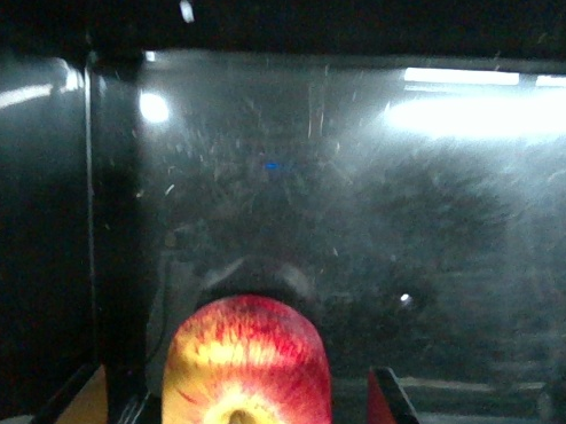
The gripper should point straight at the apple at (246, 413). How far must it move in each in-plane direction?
right: 0.4 centimeters; down: 0.0 centimeters
